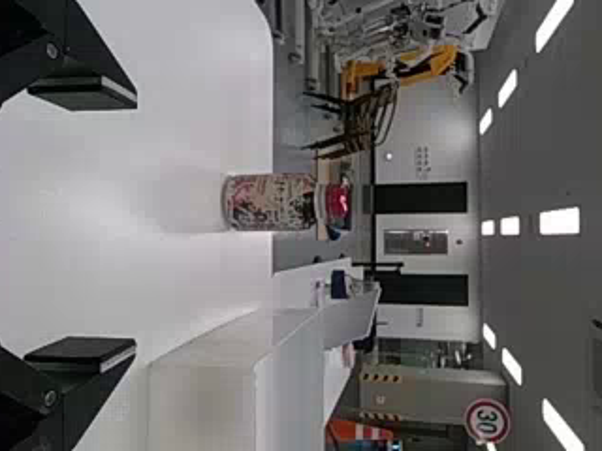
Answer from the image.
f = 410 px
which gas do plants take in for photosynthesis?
carbon dioxide

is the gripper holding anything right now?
no, its jaws are open and not touching anything.

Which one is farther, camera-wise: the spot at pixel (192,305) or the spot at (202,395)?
The spot at pixel (192,305)

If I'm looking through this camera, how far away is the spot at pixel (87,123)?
27.1cm

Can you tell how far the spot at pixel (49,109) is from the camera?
24.4cm

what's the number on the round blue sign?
it's 30, but the sign's rim is red

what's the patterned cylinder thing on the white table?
a can

